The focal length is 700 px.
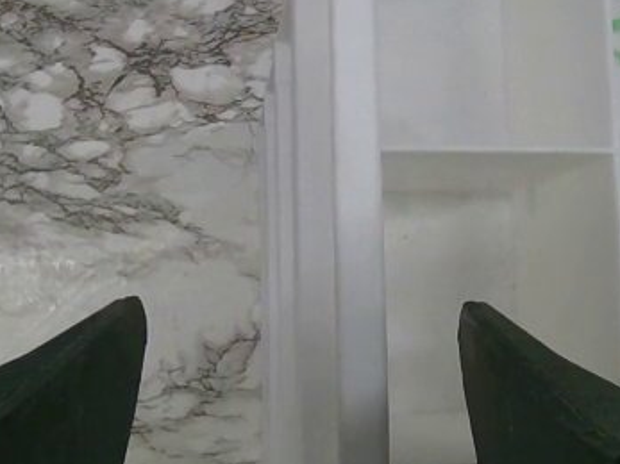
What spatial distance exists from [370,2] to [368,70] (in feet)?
0.045

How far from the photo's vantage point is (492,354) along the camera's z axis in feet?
0.393

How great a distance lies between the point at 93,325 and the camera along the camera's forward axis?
12.8 cm

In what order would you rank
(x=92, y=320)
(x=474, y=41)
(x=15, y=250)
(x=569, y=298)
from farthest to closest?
1. (x=15, y=250)
2. (x=474, y=41)
3. (x=569, y=298)
4. (x=92, y=320)

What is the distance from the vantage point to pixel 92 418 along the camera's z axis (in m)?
0.116

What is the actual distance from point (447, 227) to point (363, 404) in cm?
8.2

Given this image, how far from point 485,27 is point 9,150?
0.916ft

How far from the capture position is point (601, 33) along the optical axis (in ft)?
0.485

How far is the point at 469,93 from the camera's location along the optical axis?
19.5cm

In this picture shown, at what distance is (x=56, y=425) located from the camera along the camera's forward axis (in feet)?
0.334

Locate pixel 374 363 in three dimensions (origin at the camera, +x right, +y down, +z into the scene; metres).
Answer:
(0.011, 0.023, 0.122)

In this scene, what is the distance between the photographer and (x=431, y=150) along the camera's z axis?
14.0cm

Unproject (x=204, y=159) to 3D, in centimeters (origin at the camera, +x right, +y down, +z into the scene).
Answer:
(-5.8, -4.0, 39.1)

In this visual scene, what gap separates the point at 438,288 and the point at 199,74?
0.248 meters

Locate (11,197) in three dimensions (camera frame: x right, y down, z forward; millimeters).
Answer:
(-159, -19, 377)

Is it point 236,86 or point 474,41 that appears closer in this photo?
point 474,41

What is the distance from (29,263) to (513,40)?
0.285 m

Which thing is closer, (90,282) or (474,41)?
(474,41)

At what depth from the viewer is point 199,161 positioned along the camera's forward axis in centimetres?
39.0

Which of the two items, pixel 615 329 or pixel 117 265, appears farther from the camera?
pixel 117 265

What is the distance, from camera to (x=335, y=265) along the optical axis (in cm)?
12.4

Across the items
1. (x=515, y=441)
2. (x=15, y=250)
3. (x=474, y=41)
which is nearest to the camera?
(x=515, y=441)

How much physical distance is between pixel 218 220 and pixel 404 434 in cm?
22.4
